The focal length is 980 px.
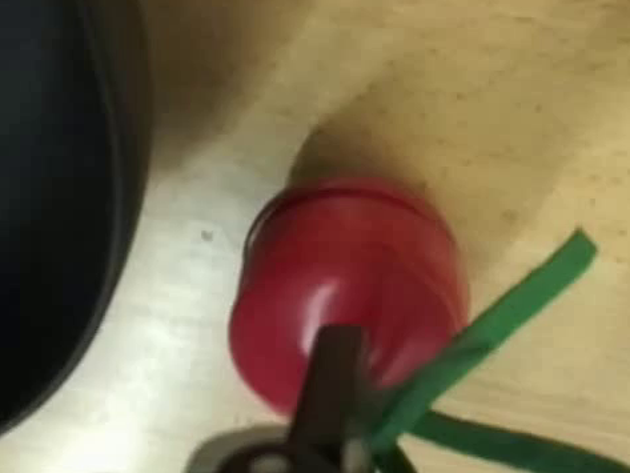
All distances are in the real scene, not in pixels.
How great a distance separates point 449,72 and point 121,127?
85 mm

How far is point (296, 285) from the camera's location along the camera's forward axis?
21.7cm

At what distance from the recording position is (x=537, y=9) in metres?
0.221

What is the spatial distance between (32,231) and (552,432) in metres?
0.144

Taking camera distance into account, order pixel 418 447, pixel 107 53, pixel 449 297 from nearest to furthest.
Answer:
pixel 107 53 < pixel 449 297 < pixel 418 447

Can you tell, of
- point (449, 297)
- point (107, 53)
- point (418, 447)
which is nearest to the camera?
point (107, 53)

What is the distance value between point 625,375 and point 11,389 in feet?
0.497

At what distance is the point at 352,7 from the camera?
0.232 metres

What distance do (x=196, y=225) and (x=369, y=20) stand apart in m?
0.074

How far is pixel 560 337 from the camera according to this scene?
25.4 centimetres

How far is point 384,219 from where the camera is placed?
8.92 inches

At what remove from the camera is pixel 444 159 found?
243 mm

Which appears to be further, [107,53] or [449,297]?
[449,297]

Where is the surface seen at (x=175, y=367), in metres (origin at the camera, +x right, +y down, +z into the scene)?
(-0.039, 0.038, 0.290)

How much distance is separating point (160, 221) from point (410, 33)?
86mm

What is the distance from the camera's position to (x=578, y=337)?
0.253 metres

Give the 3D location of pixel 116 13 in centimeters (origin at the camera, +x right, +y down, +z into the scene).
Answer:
(-3.4, -3.9, 18.7)

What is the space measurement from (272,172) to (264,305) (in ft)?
0.155

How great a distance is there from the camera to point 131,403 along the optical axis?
0.300 m

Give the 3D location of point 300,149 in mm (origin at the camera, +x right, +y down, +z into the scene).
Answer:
(-3, -21, 251)

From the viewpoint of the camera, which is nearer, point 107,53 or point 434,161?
point 107,53

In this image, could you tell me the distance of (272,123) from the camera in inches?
9.84
